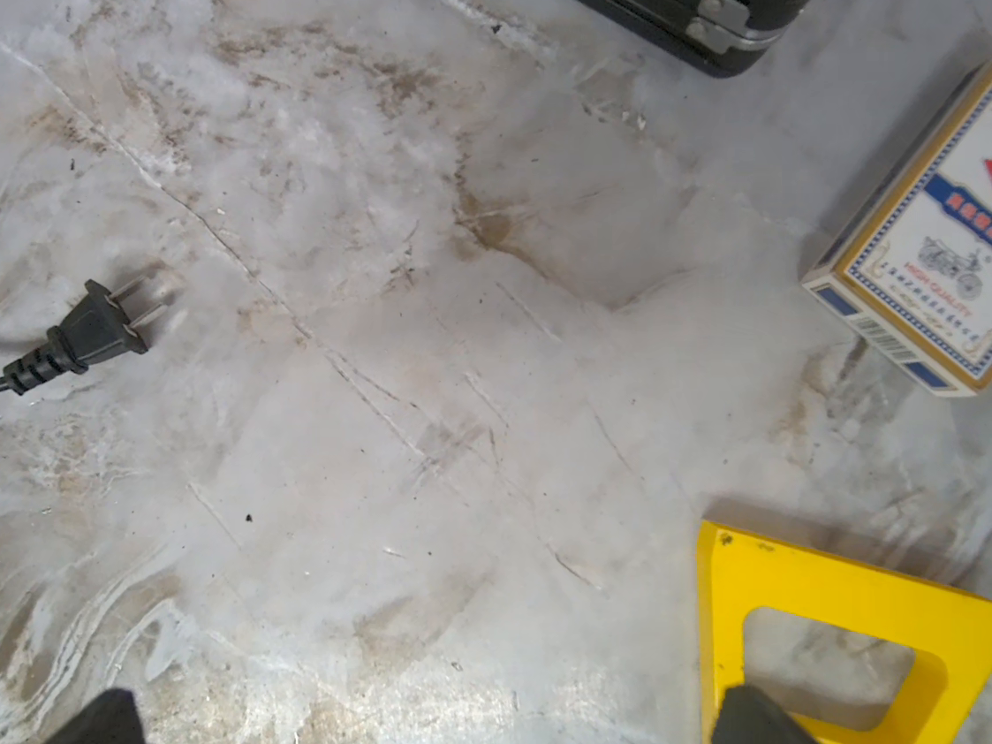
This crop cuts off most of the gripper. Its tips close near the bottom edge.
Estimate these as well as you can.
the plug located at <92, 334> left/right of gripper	left
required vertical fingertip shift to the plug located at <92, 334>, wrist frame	up by 4 millimetres
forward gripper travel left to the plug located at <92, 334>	139 millimetres
